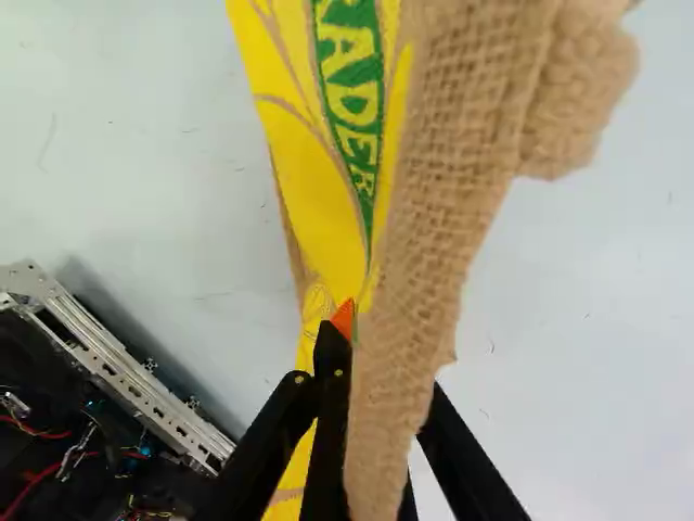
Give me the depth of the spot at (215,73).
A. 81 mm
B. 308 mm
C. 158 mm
B

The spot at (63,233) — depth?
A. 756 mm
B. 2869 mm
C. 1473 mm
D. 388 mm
D

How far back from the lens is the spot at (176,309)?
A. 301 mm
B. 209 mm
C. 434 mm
C

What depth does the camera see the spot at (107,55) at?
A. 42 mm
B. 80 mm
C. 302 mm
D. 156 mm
C

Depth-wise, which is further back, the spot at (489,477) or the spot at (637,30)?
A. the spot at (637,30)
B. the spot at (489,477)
A

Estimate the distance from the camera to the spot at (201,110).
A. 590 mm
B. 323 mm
B

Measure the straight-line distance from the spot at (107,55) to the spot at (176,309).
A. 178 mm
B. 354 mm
B

